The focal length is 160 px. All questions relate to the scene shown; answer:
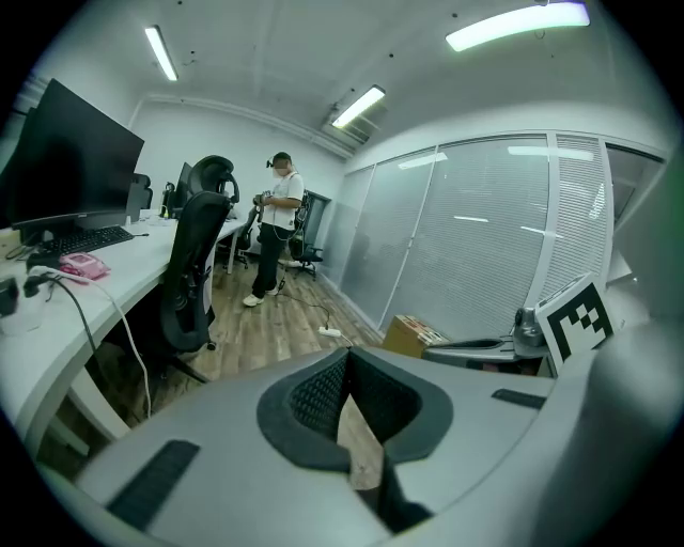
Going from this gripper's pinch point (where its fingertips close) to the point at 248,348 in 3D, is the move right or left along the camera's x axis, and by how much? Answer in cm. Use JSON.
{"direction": "left", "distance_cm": 72.4}

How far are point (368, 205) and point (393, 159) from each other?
78.9 centimetres

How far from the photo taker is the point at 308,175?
305.4cm

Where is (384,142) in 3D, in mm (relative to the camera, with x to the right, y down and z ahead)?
(667, -2153, 2221)

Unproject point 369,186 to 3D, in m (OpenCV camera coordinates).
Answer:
(0.411, -1.396, 2.437)

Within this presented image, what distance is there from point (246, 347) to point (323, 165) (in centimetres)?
357.3

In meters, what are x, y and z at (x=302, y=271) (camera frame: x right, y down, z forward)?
(-0.849, 0.002, 3.278)

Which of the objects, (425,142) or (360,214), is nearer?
(425,142)

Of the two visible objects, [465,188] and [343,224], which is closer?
[465,188]

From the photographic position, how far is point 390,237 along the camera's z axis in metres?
1.914

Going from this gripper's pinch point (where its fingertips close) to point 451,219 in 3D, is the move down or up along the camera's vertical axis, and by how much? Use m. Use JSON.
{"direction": "up", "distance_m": 0.540}

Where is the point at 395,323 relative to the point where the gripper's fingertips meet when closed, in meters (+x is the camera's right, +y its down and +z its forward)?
(0.447, 0.398, 1.232)

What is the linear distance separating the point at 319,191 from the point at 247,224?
1.696 metres

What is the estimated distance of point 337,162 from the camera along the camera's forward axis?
3.234 m

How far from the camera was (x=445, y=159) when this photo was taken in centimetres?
135.3

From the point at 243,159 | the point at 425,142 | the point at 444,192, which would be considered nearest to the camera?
the point at 444,192

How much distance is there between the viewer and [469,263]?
1139 millimetres

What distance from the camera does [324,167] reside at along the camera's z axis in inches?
123.86

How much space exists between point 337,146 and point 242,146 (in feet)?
6.118

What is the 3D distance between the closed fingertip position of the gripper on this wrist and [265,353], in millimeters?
1260

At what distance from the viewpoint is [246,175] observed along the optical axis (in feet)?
8.128

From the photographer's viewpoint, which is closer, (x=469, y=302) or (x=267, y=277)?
(x=469, y=302)

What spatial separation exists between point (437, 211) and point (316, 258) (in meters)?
2.141

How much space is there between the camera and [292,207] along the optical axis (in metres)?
1.495

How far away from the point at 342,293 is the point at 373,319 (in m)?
0.835

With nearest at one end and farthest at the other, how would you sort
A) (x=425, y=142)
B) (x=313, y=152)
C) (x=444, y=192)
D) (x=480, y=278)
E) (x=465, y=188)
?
1. (x=480, y=278)
2. (x=465, y=188)
3. (x=444, y=192)
4. (x=425, y=142)
5. (x=313, y=152)

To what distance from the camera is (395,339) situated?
130.5cm
